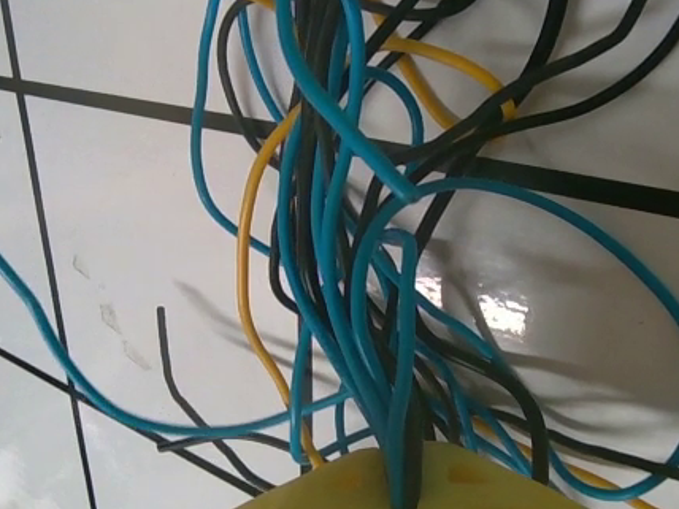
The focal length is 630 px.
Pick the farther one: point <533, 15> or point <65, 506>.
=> point <65, 506>
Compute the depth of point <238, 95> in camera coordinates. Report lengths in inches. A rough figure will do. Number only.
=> 5
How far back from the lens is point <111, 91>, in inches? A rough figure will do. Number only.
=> 6
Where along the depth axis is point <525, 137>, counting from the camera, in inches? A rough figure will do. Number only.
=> 4
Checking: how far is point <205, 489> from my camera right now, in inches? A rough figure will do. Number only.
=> 7
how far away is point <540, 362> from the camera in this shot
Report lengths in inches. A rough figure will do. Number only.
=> 4
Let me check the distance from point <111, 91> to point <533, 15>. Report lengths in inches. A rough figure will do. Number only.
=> 4
